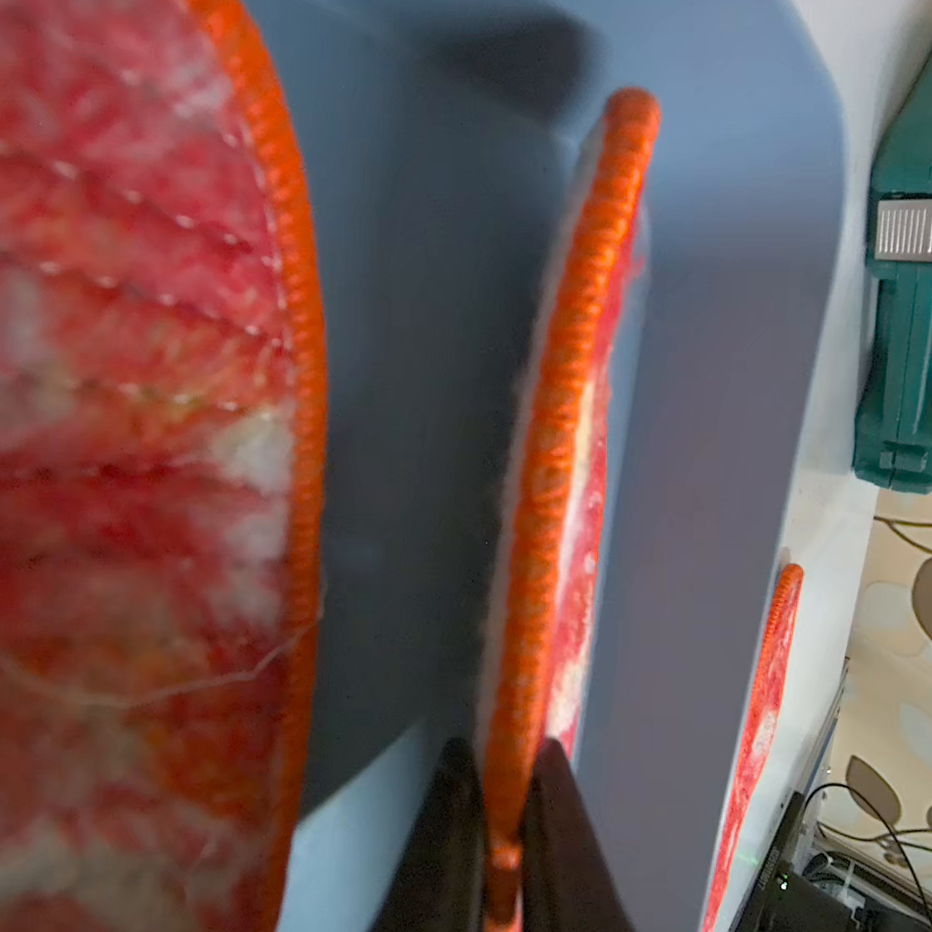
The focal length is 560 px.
Q: Along the tool's up/down axis, how far is the orange edging at (538, 558) from the gripper's pointing line? Tell me briefly.
A: Roughly 4.0 cm up.
Q: Does the ray from the fingers go within 4 cm of the insole at (561, 386)?
A: Nope.
Q: In the direction the fingers point, how far is the insole at (561, 386) ahead of the jaws? Tell me briefly.
A: Something like 0.9 cm.
Q: distance from camera to the orange edging at (538, 558)? Answer in a sentence.
A: The orange edging at (538, 558) sits about 7.8 cm away.
